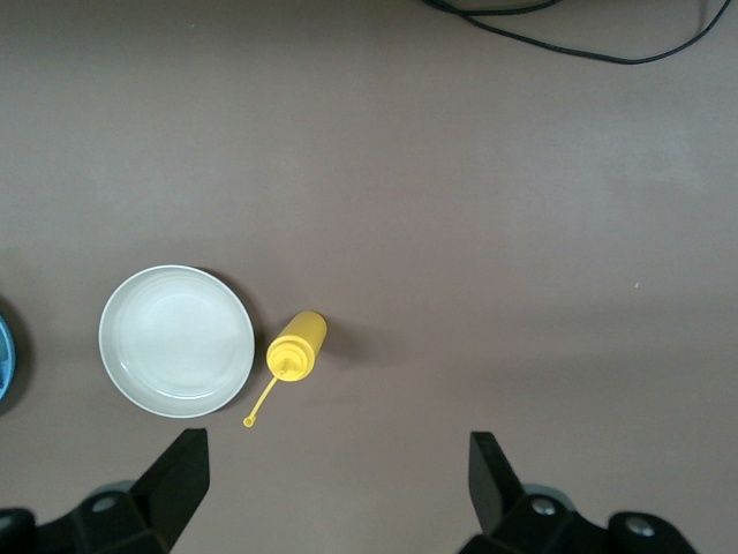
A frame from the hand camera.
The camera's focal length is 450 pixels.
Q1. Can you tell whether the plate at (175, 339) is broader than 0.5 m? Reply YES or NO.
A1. NO

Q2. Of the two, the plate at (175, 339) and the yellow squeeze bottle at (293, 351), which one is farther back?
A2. The plate sits farther back.

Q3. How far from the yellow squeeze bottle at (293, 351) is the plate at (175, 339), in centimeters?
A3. About 23.5 cm apart.

